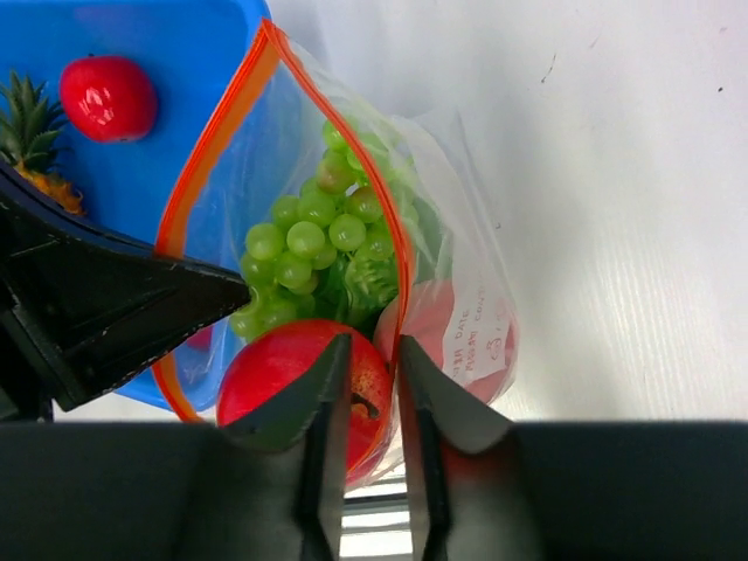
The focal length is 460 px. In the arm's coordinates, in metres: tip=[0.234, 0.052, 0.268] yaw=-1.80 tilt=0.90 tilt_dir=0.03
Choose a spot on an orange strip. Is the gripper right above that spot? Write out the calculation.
Orange strip: pixel (258, 67)
Going straight down, the gripper lands at: (468, 304)
Offset right in the image ≈ -0.040 m
Offset up in the image ≈ 0.095 m
Image right, in the arm's axes = (cos(yaw), sin(yaw)) = (cos(-1.80), sin(-1.80)) = (-0.227, -0.974)
Image up, in the arm's axes = (-sin(yaw), cos(yaw)) = (0.974, -0.227)
Move = offset right × image right + offset up × image up = -0.040 × (-0.227, -0.974) + 0.095 × (0.974, -0.227) = (0.102, 0.017) m
Target = tip + move = (0.234, 0.052) + (0.102, 0.017) = (0.336, 0.069) m
Distance to move = √(0.102² + 0.017²) = 0.103 m
Lined up (within 0.02 m)? 0.103 ≥ 0.02, so no
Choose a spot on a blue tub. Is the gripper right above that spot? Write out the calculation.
Blue tub: pixel (191, 43)
Going straight down, the gripper lands at: (468, 304)
Offset right in the image ≈ -0.219 m
Offset up in the image ≈ 0.221 m
Image right, in the arm's axes = (cos(yaw), sin(yaw)) = (cos(-1.80), sin(-1.80)) = (-0.227, -0.974)
Image up, in the arm's axes = (-sin(yaw), cos(yaw)) = (0.974, -0.227)
Move = offset right × image right + offset up × image up = -0.219 × (-0.227, -0.974) + 0.221 × (0.974, -0.227) = (0.265, 0.163) m
Target = tip + move = (0.234, 0.052) + (0.265, 0.163) = (0.499, 0.215) m
Distance to move = √(0.265² + 0.163²) = 0.311 m
Lined up (within 0.02 m)? 0.311 ≥ 0.02, so no
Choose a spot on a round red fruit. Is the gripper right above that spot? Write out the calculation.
Round red fruit: pixel (108, 94)
Going straight down, the gripper lands at: (468, 304)
Offset right in the image ≈ -0.309 m
Offset up in the image ≈ 0.191 m
Image right, in the arm's axes = (cos(yaw), sin(yaw)) = (cos(-1.80), sin(-1.80)) = (-0.227, -0.974)
Image up, in the arm's axes = (-sin(yaw), cos(yaw)) = (0.974, -0.227)
Move = offset right × image right + offset up × image up = -0.309 × (-0.227, -0.974) + 0.191 × (0.974, -0.227) = (0.256, 0.258) m
Target = tip + move = (0.234, 0.052) + (0.256, 0.258) = (0.490, 0.310) m
Distance to move = √(0.256² + 0.258²) = 0.363 m
Lined up (within 0.02 m)? 0.363 ≥ 0.02, so no
